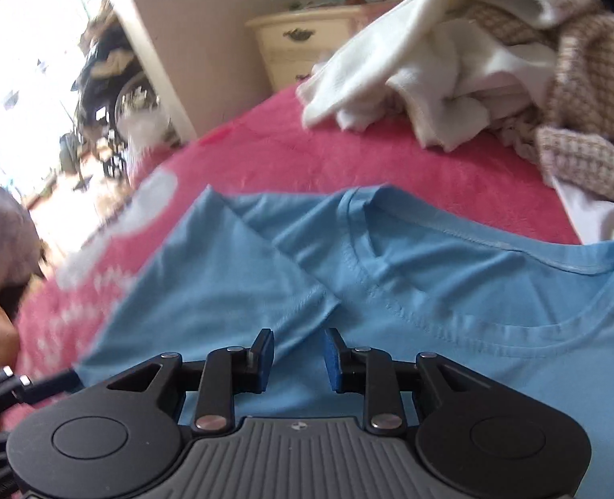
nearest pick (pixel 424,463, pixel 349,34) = Pixel 424,463.
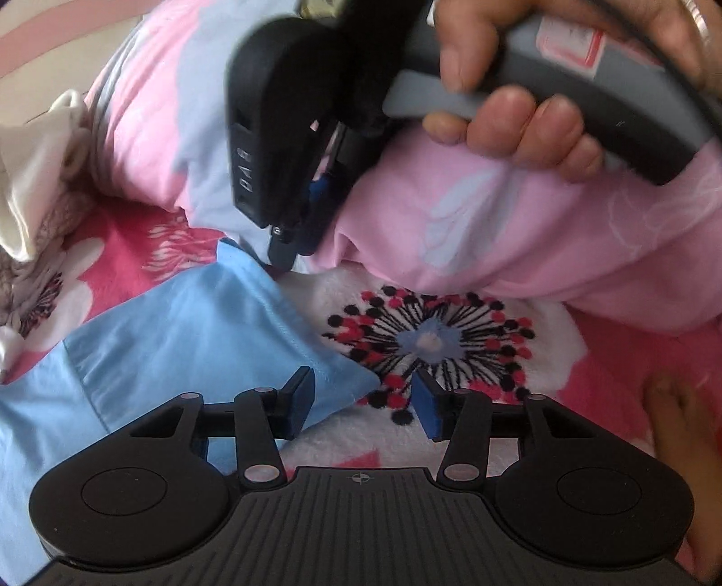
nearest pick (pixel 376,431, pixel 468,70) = Pixel 468,70.
